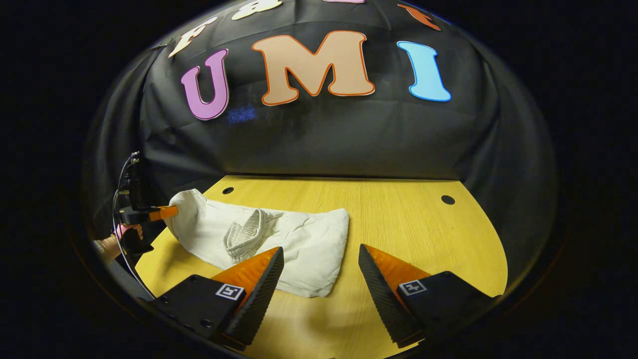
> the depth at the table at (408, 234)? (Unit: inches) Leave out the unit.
16.7
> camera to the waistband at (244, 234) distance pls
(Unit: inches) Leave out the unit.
13.0
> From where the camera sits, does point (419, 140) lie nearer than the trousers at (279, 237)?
no
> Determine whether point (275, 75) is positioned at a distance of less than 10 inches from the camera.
no
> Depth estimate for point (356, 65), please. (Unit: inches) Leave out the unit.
14.2
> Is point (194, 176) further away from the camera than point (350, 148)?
yes
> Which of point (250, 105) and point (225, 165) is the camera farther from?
point (225, 165)
